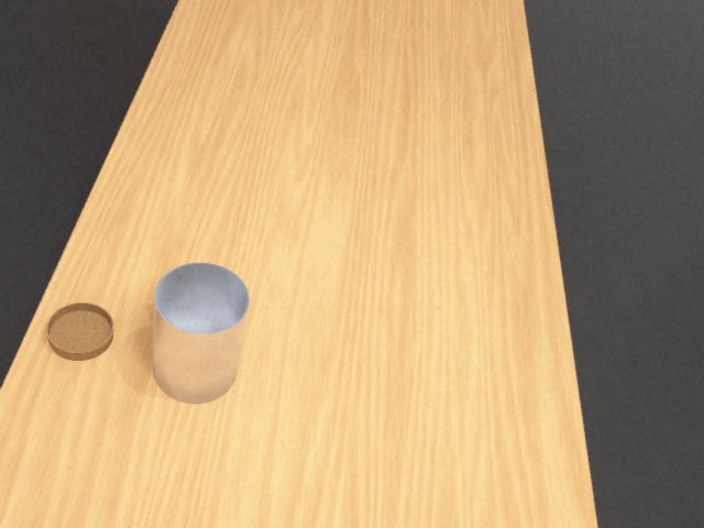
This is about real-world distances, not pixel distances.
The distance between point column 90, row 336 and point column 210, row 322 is 5 inches.
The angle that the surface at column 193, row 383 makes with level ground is 89°.
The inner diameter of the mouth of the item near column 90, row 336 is 2 inches.
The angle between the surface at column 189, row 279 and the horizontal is 90°.
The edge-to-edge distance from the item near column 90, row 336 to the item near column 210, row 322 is 2 inches.
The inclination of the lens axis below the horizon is 46°.
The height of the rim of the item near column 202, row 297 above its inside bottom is 4 inches.
